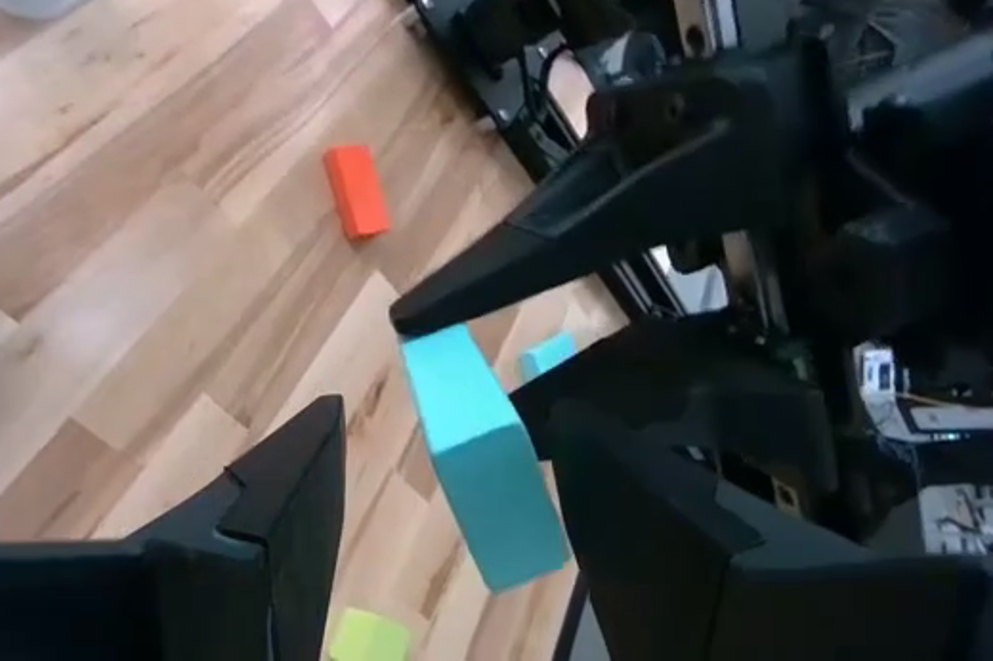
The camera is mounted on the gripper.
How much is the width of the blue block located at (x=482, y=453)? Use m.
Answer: 0.015 metres
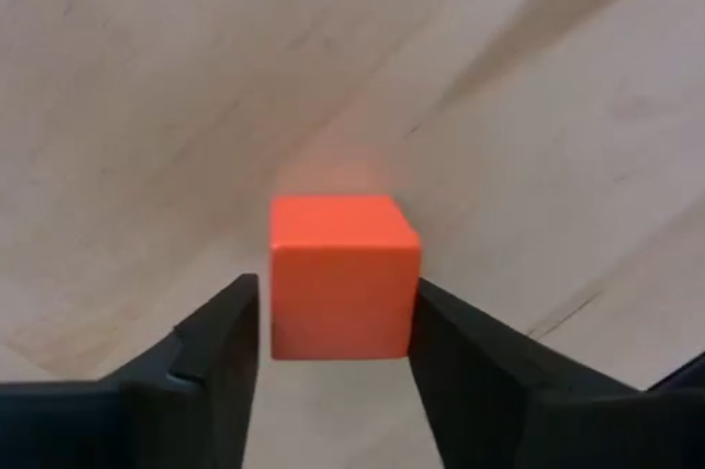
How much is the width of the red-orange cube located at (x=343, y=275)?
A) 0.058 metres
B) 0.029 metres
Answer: B
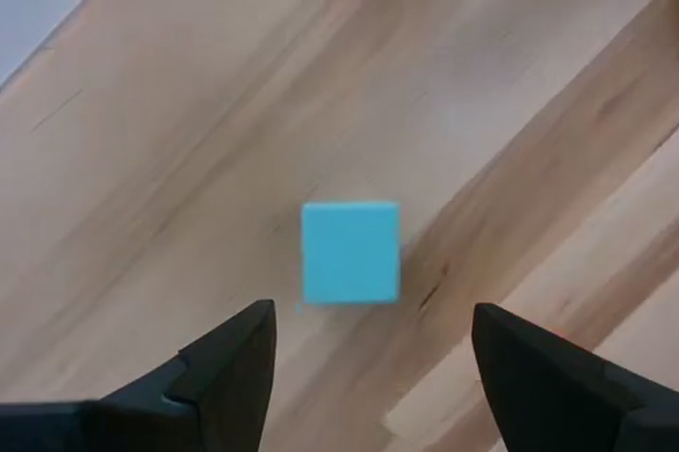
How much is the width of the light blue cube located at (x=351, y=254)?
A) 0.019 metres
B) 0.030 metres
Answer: B
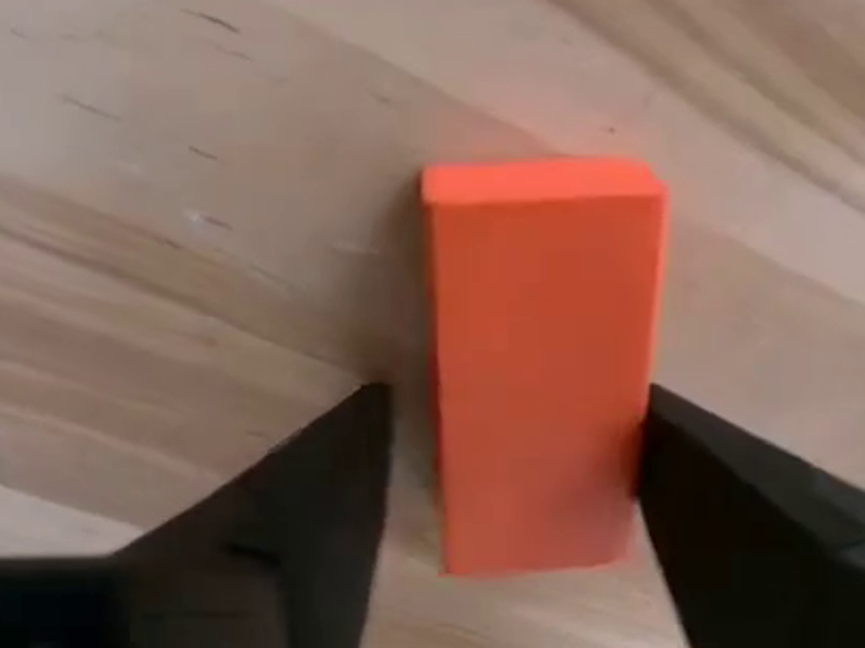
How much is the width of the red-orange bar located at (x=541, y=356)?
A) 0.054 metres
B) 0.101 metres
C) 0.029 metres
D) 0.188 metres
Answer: C
